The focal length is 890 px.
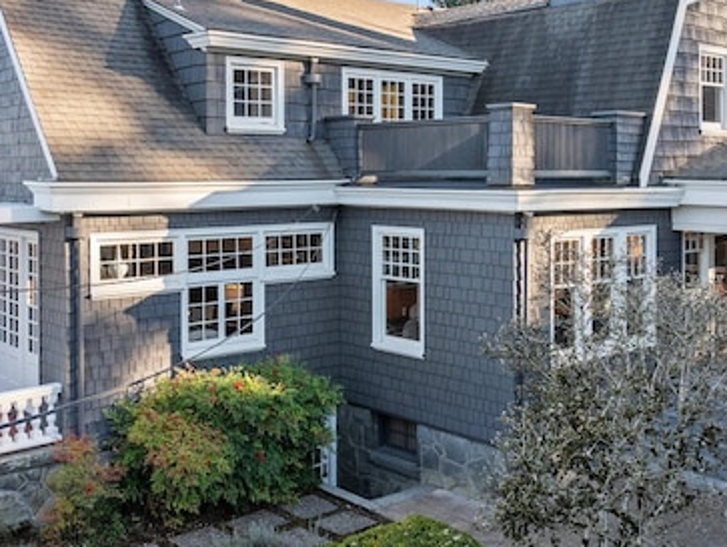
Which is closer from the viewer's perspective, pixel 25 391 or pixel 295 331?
pixel 25 391

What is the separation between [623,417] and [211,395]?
5824 millimetres

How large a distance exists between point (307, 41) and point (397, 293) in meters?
4.24

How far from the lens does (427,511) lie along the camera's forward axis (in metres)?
11.4

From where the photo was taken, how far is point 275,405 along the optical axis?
37.7ft

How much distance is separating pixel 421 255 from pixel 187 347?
353 centimetres

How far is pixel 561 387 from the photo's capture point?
7470 mm

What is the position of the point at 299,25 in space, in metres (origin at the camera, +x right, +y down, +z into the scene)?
(-1.10, -4.26, 15.22)

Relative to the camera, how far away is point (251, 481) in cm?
1134

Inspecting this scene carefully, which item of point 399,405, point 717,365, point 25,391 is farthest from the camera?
point 399,405

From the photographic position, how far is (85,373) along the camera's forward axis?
11.4 metres

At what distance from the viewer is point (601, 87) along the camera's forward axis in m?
14.6

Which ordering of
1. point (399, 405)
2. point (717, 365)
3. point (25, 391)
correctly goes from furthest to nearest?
1. point (399, 405)
2. point (25, 391)
3. point (717, 365)

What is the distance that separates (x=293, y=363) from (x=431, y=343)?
6.98ft

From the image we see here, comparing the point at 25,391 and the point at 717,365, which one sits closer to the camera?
the point at 717,365

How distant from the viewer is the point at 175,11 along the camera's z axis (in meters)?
13.6

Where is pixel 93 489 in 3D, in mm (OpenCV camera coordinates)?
(-3151, 2519, 10419)

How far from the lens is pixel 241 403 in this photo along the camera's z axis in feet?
37.1

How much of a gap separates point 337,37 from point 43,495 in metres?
8.64

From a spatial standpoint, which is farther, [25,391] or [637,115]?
[637,115]

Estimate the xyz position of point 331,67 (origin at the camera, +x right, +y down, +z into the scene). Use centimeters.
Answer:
(-53, -339, 1458)

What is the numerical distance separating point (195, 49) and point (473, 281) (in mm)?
5493

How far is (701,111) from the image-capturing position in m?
14.8
